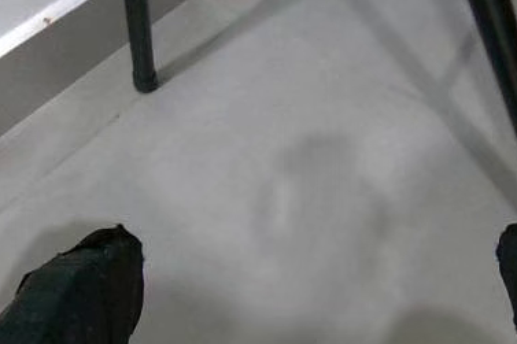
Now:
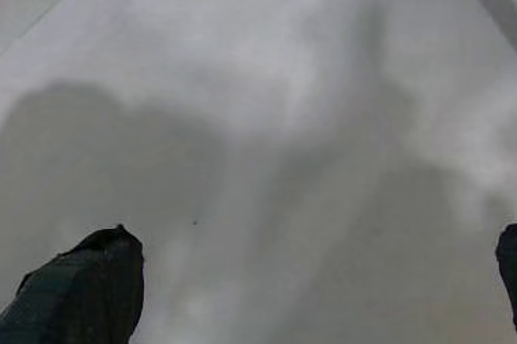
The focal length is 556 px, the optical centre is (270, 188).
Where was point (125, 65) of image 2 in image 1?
[142, 206]
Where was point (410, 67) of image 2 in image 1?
[413, 218]
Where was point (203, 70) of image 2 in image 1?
[217, 214]
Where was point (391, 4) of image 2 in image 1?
[393, 159]
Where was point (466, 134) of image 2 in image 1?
[470, 283]
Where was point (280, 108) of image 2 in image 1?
[290, 253]
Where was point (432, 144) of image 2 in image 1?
[437, 292]
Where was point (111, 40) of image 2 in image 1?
[130, 183]
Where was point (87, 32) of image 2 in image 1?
[107, 174]
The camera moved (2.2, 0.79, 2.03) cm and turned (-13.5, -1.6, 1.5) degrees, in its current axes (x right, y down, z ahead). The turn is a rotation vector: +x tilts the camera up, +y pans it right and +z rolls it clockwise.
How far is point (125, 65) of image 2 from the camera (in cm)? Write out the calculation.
Same point in image 1: (142, 206)
Lens distortion: small
Corrected for the turn = (142, 206) rotated by (13.5, 1.6, -1.5) degrees = (155, 77)
Shift in x = 155 − 125 = 30 px
Pixels from centre = 155 − 270 = -115 px
Depth = (focal length × move right − pixels from centre × move ahead) / shift = (556 × 2.2 − (-115) × 2.03) / 30 = (1223.2 − (-233.45)) / 30 = 1456.65 / 30 = 48.6 cm
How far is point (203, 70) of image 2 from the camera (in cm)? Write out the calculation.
Same point in image 1: (217, 214)
Lens distortion: small
Corrected for the turn = (217, 214) rotated by (13.5, 1.6, -1.5) degrees = (231, 83)
Shift in x = 231 − 203 = 28 px
Pixels from centre = 231 − 270 = -39 px
Depth = (focal length × move right − pixels from centre × move ahead) / shift = (556 × 2.2 − (-39) × 2.03) / 28 = (1223.2 − (-79.17)) / 28 = 1302.37 / 28 = 46.5 cm
